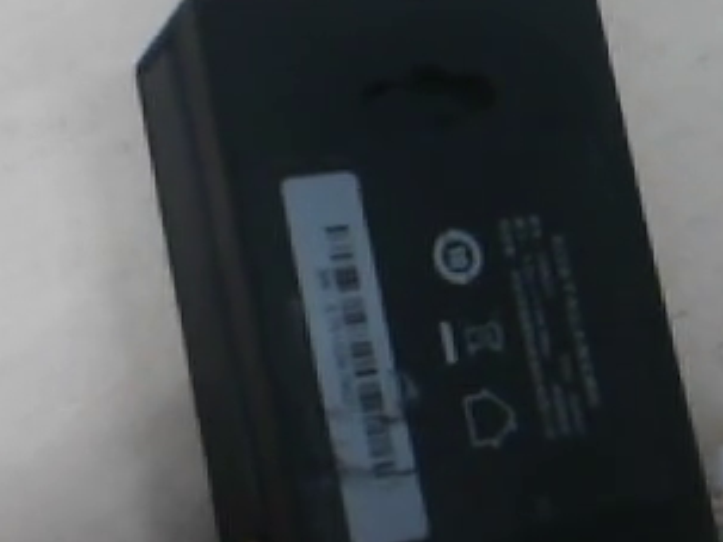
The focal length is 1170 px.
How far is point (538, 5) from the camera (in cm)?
13.7
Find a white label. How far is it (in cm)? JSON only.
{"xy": [328, 230], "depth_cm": 12.3}
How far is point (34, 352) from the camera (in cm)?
13.7
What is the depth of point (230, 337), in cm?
12.3
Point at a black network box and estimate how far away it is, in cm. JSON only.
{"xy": [440, 397], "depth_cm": 12.5}
